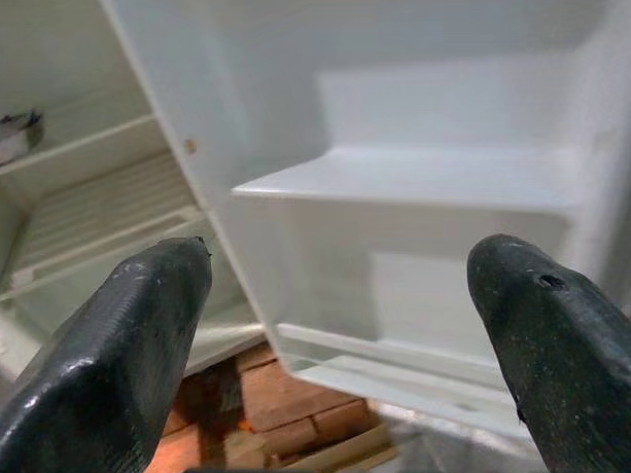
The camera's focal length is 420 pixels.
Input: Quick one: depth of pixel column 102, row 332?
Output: 6.1 cm
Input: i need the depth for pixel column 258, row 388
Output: 75.1 cm
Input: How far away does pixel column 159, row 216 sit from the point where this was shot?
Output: 66.9 cm
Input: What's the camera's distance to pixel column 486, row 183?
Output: 33.2 cm
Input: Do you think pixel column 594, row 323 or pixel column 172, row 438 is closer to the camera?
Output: pixel column 594, row 323
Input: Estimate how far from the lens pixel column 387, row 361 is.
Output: 56.8 cm
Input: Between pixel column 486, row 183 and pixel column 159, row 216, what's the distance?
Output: 51.3 cm
